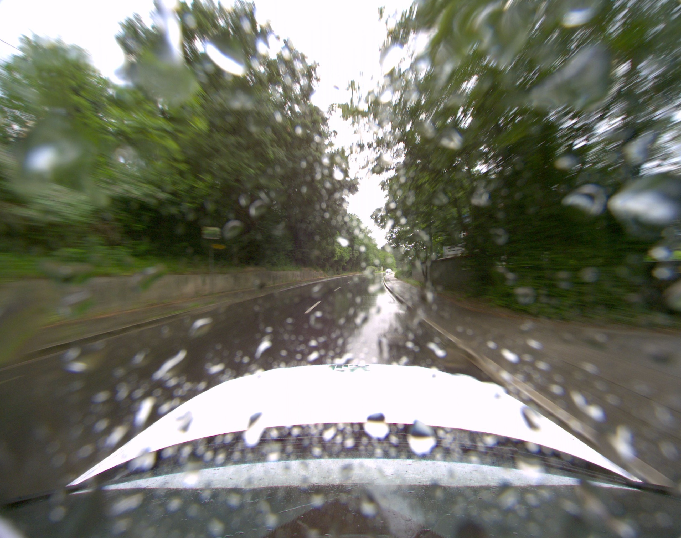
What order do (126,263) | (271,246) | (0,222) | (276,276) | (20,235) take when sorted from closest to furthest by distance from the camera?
(0,222), (20,235), (126,263), (271,246), (276,276)

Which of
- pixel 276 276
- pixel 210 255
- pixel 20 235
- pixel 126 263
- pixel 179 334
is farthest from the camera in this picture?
pixel 276 276

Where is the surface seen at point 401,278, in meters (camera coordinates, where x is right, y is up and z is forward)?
(6.37, -1.22, 28.85)

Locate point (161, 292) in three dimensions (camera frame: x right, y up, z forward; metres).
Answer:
(-7.12, -0.95, 9.85)

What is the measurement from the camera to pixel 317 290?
37323 millimetres

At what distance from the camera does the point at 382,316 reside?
7.92 meters

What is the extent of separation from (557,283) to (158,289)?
13428 millimetres

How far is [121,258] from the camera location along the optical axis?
835 centimetres

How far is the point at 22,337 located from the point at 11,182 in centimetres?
388

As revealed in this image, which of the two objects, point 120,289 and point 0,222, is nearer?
point 0,222

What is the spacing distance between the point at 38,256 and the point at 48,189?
2084 millimetres

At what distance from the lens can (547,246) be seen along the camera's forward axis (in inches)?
298

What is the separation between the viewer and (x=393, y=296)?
47.9ft

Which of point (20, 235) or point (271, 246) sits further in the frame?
point (271, 246)

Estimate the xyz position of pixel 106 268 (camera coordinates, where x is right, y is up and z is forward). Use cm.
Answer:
(-729, -4, 776)

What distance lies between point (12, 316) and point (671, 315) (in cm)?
1742

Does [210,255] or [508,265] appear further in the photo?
[210,255]

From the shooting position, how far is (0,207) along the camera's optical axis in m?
5.75

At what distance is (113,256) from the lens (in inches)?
330

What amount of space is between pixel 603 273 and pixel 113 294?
14.2m

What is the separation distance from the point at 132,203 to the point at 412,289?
552 inches

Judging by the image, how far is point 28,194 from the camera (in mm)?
6294

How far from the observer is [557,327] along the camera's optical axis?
20.2 feet
